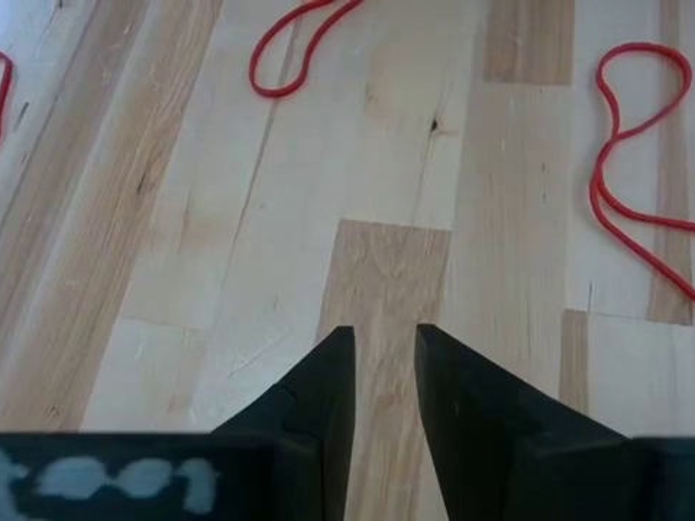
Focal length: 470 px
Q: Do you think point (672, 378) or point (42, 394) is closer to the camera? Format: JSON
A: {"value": "point (672, 378)"}
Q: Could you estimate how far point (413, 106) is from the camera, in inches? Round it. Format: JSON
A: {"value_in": 8}
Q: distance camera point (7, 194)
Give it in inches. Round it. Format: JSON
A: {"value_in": 9}
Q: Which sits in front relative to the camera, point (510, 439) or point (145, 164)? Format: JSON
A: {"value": "point (510, 439)"}
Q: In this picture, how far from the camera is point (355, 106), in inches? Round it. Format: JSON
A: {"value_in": 8}
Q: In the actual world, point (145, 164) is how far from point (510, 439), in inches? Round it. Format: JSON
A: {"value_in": 8}
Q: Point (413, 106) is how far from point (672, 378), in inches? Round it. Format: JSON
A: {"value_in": 6}
